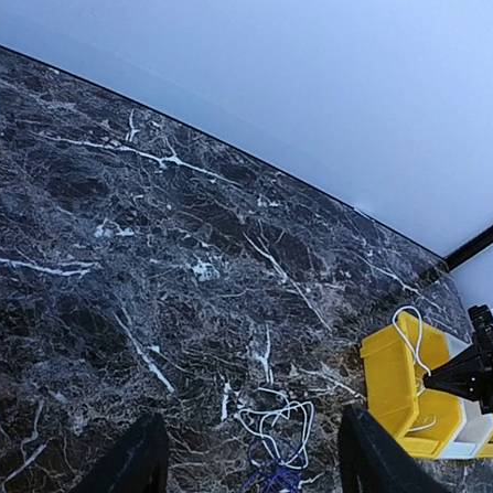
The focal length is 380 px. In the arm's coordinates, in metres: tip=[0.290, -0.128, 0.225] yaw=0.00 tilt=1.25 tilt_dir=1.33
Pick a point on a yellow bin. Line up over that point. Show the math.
Yellow bin: at (395, 405)
Going straight down, the gripper lands at: (82, 470)
Gap right in the picture ~ 0.323 m
Gap up in the picture ~ 0.091 m
Picture right, in the arm's axes = (cos(yaw), sin(yaw)) = (cos(0.00), sin(0.00)) = (1.000, 0.000)
Picture up, in the arm's axes = (-sin(yaw), cos(yaw)) = (0.000, 1.000)
Move = gap right * picture right + gap up * picture up = 0.323 * (1.000, 0.000) + 0.091 * (0.000, 1.000) = (0.323, 0.091) m
New position = tip + move = (0.290, -0.128) + (0.323, 0.091) = (0.613, -0.037) m
Length of the move = sqrt(0.323**2 + 0.091**2) = 0.336 m
Lined up to begin with (within 0.02 m)? 0.336 >= 0.02, so no
